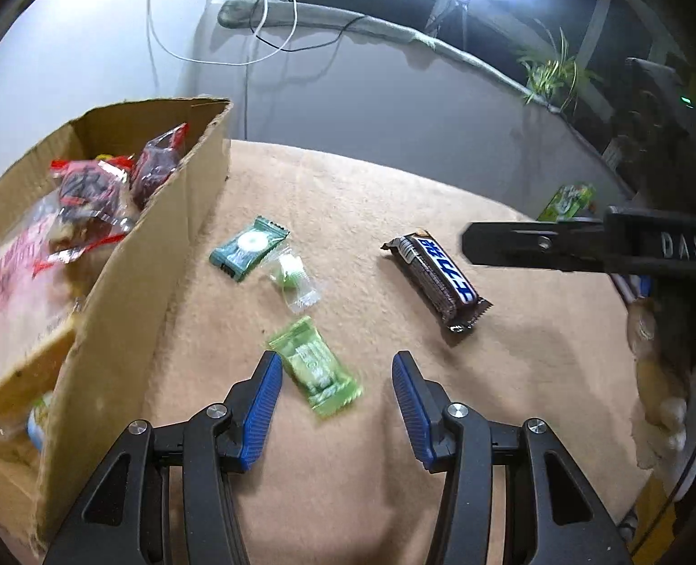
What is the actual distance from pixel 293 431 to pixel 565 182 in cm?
103.9

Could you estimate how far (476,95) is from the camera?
1.693 feet

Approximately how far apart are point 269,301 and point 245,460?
9.0 cm

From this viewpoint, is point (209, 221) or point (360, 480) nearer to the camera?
point (360, 480)

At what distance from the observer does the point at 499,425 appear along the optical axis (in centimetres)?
7.1

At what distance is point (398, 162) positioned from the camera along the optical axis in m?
0.672

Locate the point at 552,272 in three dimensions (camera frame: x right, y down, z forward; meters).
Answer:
(0.242, -0.013, 0.264)

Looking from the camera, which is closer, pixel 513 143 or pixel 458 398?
pixel 458 398

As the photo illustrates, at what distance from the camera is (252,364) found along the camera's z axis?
0.383 ft

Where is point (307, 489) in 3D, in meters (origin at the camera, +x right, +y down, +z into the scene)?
(-0.016, 0.083, 0.089)

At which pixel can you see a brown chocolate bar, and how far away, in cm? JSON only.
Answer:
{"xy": [438, 280], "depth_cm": 16.2}

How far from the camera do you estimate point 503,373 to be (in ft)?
0.505

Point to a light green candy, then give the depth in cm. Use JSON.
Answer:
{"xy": [318, 368], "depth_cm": 12.1}

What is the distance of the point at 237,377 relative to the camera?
111 mm

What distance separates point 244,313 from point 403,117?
636 mm

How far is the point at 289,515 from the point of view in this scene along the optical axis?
0.259 ft

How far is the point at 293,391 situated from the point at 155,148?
154mm

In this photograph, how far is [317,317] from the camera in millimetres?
143

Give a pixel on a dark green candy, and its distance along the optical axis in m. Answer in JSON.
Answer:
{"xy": [249, 247], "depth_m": 0.153}

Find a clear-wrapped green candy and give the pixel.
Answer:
(291, 275)

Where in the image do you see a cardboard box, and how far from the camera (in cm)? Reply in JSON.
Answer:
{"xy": [130, 275], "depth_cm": 6.9}

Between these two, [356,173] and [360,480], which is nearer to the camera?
[360,480]
